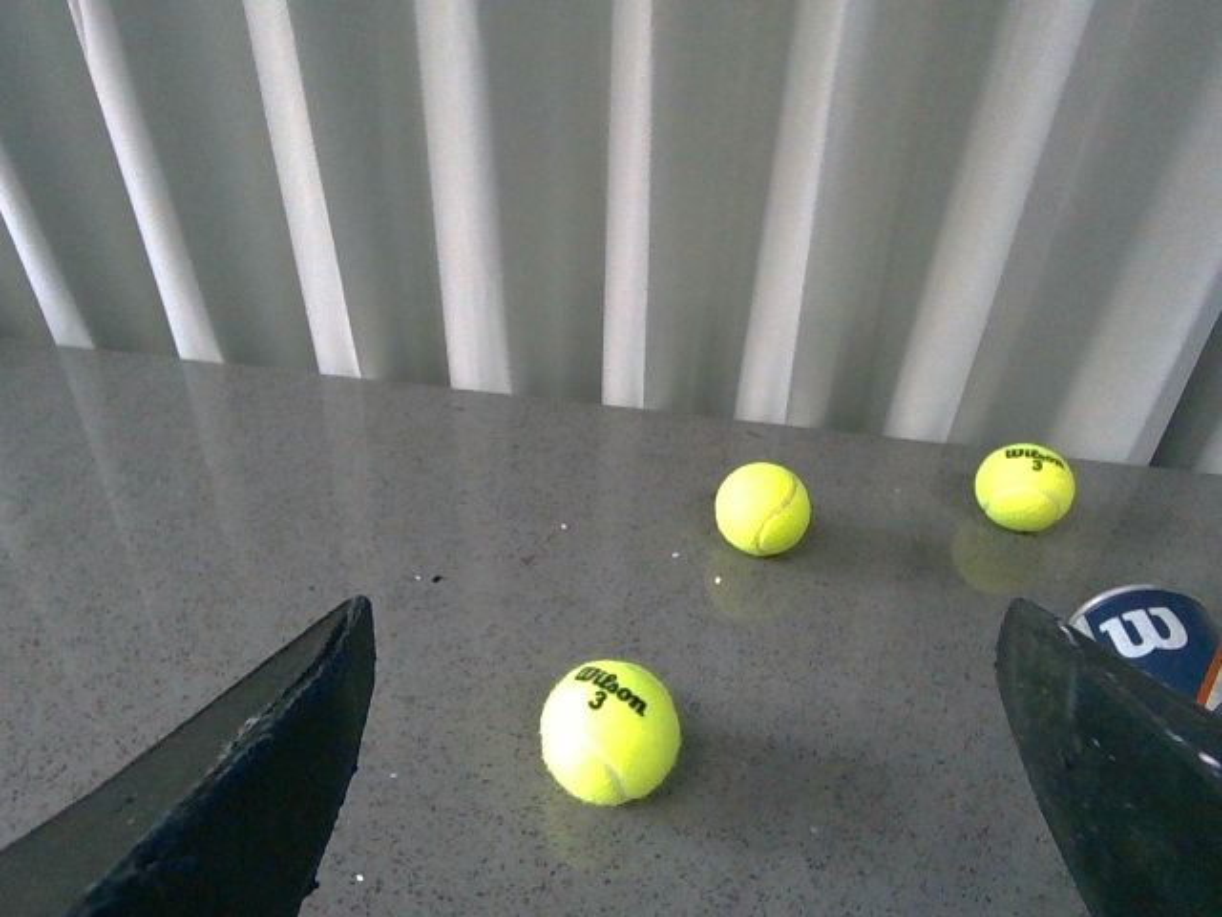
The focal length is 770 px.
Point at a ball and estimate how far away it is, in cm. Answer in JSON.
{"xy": [608, 725], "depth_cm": 35.1}
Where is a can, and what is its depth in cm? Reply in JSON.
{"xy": [1159, 629], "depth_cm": 35.2}
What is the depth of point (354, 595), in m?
0.503
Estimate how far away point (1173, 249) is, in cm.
59.3
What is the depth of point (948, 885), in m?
0.348
